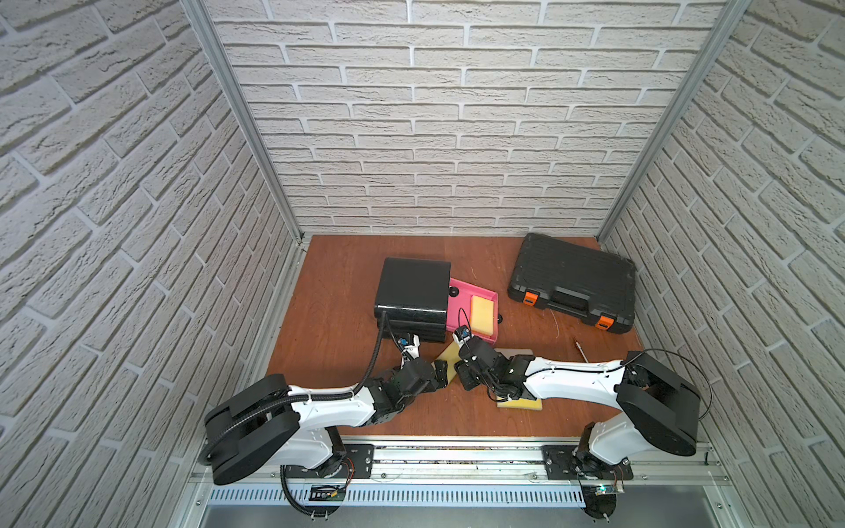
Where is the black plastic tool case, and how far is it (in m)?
(594, 286), 1.000 m
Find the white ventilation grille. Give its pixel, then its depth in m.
(217, 497), 0.712 m
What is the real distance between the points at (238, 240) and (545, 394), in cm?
86.9
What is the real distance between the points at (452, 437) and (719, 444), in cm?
63.8
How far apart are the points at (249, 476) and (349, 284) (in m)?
0.686
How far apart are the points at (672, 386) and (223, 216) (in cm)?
101.7
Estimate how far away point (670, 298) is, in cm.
91.2
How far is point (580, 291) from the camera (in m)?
0.986
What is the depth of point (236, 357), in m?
0.902
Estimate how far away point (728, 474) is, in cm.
74.3
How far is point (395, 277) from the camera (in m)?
0.879
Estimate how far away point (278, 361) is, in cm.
91.9
